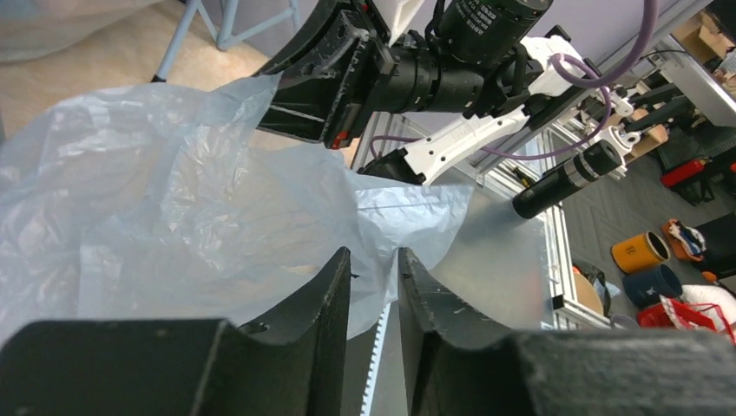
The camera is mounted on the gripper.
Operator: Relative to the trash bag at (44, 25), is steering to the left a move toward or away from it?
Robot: Toward.
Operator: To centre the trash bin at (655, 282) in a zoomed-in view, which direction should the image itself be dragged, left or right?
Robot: Left.
